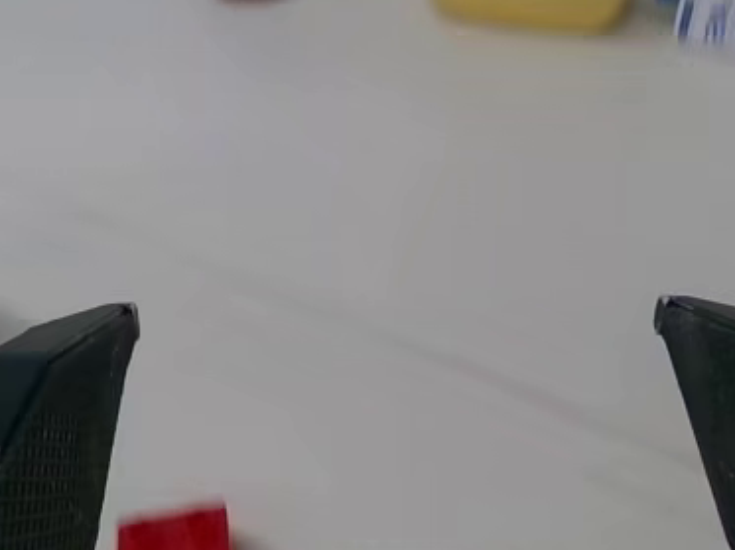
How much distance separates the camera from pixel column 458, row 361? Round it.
The camera is 29 cm from pixel column 458, row 361.
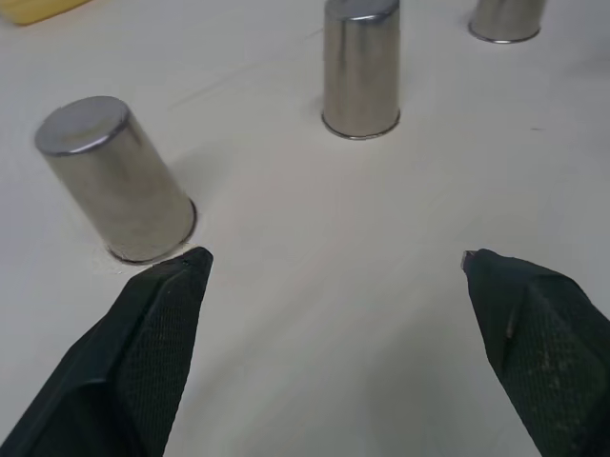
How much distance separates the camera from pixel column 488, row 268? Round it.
The camera is 9 cm from pixel column 488, row 268.
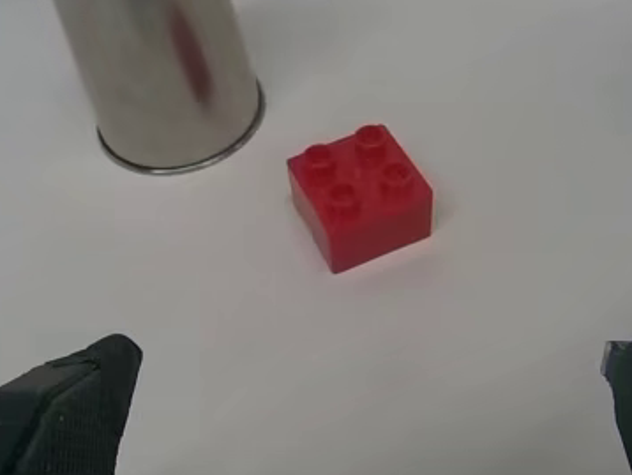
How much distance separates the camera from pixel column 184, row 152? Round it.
The camera is 23 cm from pixel column 184, row 152.
